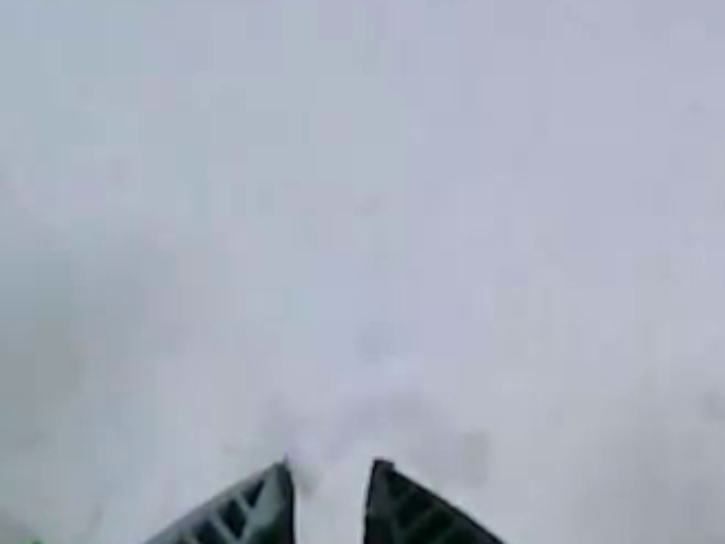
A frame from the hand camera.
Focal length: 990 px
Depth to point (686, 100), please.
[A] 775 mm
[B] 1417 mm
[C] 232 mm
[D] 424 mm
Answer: [C]
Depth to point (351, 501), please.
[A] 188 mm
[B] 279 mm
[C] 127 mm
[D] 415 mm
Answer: [A]
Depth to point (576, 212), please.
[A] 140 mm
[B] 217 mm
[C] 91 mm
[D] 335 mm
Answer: [B]
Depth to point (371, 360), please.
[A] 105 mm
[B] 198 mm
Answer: [B]
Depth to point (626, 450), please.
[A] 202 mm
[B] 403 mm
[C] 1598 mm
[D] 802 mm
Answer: [A]
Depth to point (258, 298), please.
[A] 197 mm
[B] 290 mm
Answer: [A]
